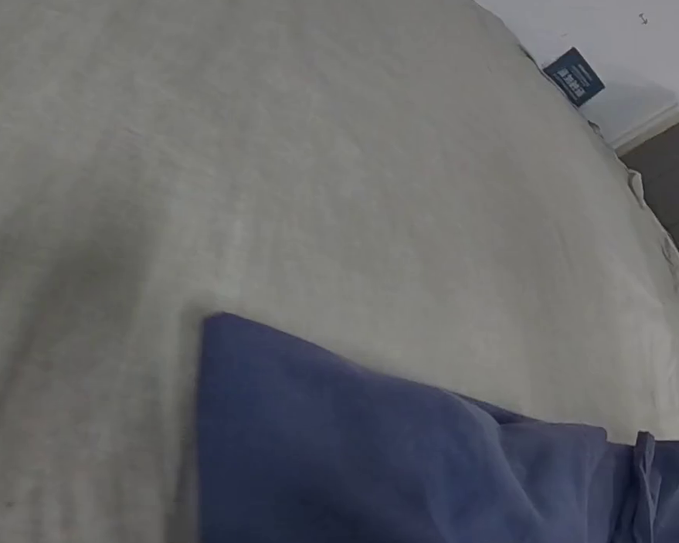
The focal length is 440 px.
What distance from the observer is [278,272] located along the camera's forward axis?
14.3 cm

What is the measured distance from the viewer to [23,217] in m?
0.10

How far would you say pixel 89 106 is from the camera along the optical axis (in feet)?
0.41

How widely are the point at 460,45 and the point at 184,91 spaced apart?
0.41 meters

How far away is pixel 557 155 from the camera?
512mm

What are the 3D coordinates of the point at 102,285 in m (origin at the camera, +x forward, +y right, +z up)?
(0.104, -0.062, -0.001)

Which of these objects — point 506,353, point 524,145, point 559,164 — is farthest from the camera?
point 559,164

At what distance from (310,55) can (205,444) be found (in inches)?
8.08

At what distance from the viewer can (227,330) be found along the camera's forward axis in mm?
120

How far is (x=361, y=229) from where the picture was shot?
0.598ft

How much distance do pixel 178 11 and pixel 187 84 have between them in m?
0.06

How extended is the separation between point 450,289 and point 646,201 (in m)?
1.14

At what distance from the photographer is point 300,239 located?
157mm

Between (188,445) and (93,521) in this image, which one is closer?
(93,521)

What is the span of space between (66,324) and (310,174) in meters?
0.11

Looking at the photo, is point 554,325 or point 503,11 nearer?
point 554,325

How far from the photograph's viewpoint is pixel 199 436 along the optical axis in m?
0.10

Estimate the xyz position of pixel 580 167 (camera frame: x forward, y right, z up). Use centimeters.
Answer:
(58.4, 35.2, 16.7)

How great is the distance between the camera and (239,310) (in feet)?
0.42

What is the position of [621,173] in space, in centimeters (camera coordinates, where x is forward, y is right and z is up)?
(94.1, 69.0, 27.5)

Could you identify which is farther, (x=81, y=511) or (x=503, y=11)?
(x=503, y=11)

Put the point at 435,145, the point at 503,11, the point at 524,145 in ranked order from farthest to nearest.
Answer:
the point at 503,11
the point at 524,145
the point at 435,145

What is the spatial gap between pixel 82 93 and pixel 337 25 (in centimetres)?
19.6
